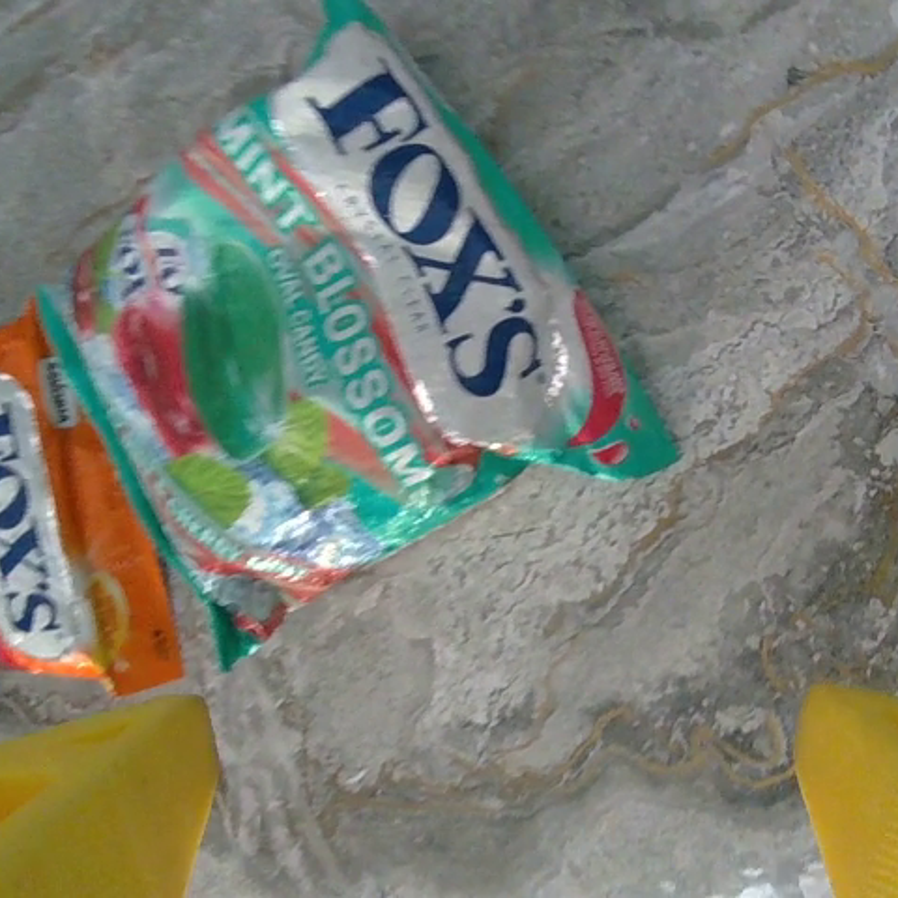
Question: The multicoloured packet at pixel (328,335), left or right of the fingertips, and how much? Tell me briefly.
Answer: Estimate: 0.038 m to the left.

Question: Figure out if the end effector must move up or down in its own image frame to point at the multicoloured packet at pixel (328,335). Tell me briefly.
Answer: Up, in its own frame.

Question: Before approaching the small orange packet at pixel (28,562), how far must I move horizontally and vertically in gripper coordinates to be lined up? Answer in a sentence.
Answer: You'd move 0.152 m to the left and 0.061 m down.

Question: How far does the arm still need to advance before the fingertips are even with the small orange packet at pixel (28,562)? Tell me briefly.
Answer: Something like 0.127 m.

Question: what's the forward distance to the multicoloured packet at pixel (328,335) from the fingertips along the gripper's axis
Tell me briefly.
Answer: About 0.087 m.

